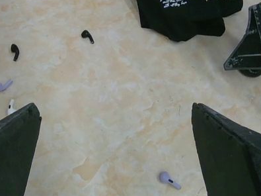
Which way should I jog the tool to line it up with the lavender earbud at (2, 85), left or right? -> Left.
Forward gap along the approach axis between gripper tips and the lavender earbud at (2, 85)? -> 184 millimeters.
